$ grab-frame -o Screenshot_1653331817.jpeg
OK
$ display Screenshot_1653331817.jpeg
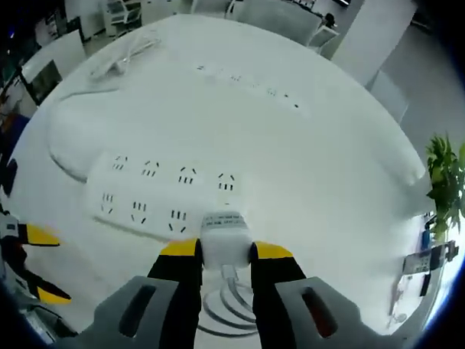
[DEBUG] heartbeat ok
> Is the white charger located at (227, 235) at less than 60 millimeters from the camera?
No.
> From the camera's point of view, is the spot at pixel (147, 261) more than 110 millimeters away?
Yes.
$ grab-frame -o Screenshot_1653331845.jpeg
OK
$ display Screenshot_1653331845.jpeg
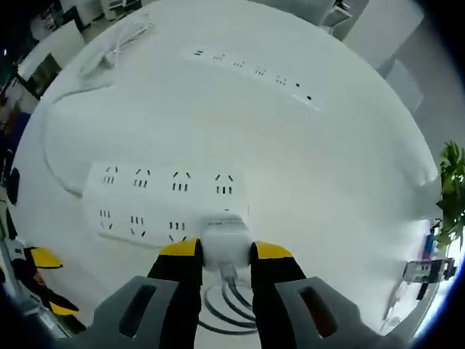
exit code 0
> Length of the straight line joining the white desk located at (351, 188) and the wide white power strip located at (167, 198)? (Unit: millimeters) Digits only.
272
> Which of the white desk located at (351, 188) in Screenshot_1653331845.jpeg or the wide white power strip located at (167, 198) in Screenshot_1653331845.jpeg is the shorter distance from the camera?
wide white power strip
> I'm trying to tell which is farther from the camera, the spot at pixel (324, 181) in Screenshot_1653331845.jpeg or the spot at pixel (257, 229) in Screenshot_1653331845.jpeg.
spot at pixel (324, 181) in Screenshot_1653331845.jpeg
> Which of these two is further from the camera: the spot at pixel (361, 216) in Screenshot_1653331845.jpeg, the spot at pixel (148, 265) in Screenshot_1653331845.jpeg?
spot at pixel (361, 216) in Screenshot_1653331845.jpeg
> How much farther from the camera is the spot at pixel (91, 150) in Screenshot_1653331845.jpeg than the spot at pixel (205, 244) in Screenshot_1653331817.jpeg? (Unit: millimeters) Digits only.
71
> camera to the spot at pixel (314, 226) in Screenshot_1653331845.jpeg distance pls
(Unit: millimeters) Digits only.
191
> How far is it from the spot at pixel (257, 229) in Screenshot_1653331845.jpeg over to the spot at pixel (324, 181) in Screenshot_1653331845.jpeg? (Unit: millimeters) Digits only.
122
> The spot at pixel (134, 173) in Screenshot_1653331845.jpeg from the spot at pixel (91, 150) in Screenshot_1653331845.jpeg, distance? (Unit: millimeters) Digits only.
96
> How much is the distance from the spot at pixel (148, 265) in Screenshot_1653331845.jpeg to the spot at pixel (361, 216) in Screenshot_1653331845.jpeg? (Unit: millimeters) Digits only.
328
